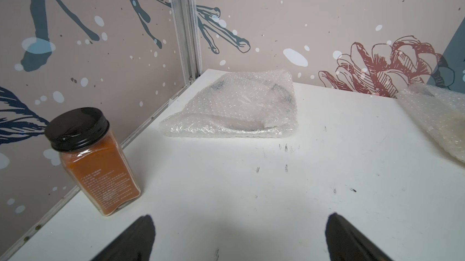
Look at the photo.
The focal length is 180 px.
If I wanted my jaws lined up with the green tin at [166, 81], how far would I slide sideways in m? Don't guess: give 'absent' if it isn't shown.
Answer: absent
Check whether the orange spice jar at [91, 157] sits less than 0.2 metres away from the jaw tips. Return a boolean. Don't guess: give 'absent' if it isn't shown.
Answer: True
